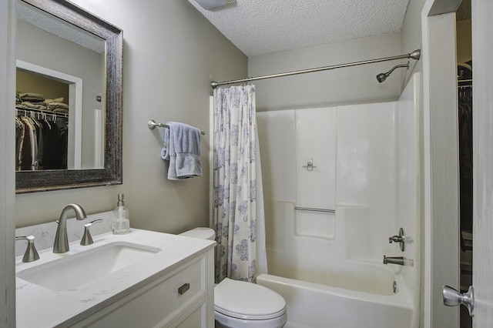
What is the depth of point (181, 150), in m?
1.62
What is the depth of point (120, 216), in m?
1.26
